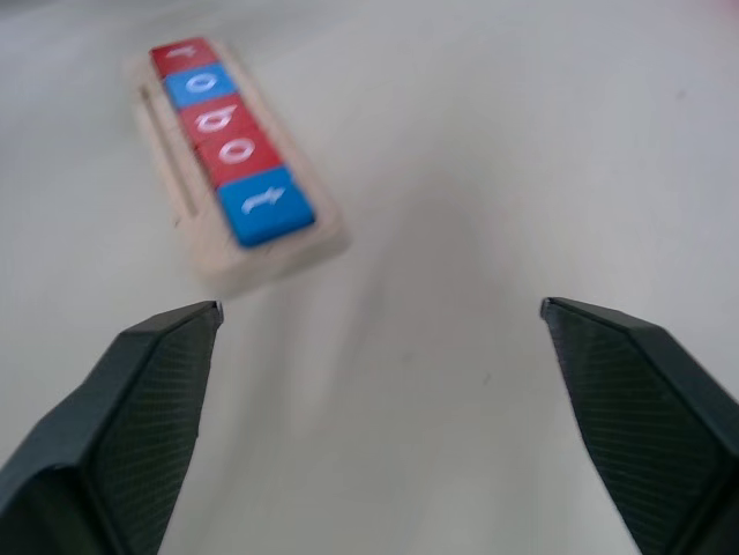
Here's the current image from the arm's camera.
Q1. Give the pixel coordinates of any blocks.
A1. [225, 128]

Q2. Can you tell how far the surface at [207, 146] is from the camera? Use centimeters.
A2. approximately 21.4 cm

Q3. Checking: how far is the surface at [685, 445] from my camera right now? Use centimeters.
A3. approximately 6.0 cm

